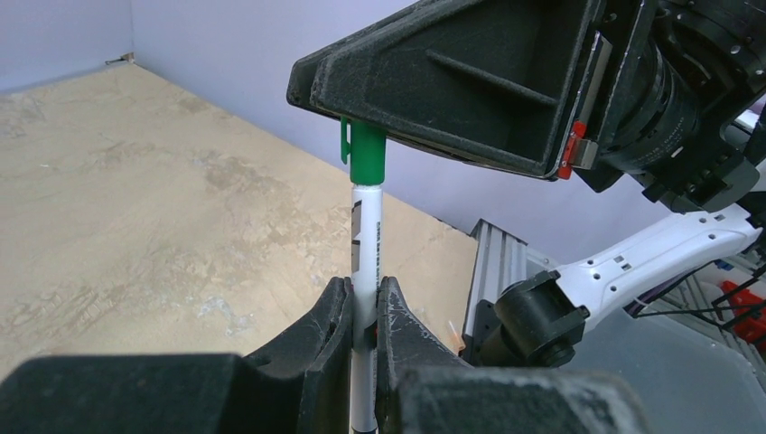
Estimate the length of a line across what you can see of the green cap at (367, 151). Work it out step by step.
Physical size: about 1.4 cm
Edges: (341, 151), (385, 151)
Size in the image = 385 - 341 = 44 px
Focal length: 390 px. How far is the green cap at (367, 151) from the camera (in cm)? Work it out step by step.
Depth = focal length * physical size / size in the image = 390 * 1.4 / 44 = 12.4 cm
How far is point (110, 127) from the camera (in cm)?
55.6
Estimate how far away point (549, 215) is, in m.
0.678
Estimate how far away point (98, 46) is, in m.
0.661
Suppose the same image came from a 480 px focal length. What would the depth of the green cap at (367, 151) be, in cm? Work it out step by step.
Depth = focal length * physical size / size in the image = 480 * 1.4 / 44 = 15.3 cm
